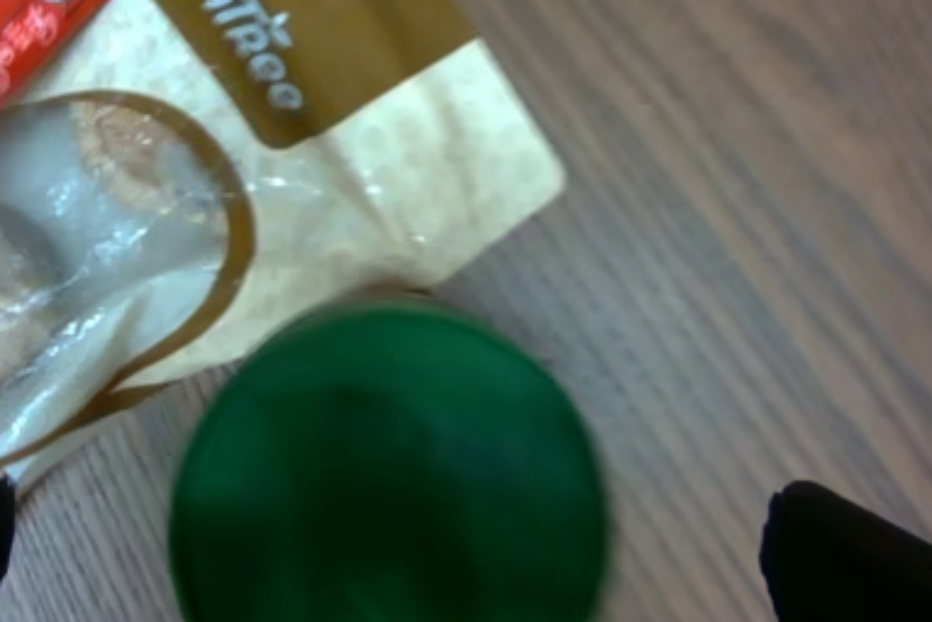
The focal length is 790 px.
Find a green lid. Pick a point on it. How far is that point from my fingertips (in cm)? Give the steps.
Where the fingertips would meet: at (388, 518), depth ≈ 9.5 cm
Green lid: at (389, 520), depth ≈ 11.1 cm
Forward = object depth - fingertip depth = 11.1 - 9.5 = 1.6 cm
Right of the fingertips ≈ 0.0 cm
Down from the fingertips ≈ 0.6 cm
Total distance = √(forward² + right² + down²) = √(1.6² + 0.0² + 0.6²) = 1.7 cm
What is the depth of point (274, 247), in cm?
17.6
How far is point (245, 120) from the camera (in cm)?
17.4
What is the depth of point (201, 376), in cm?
19.7
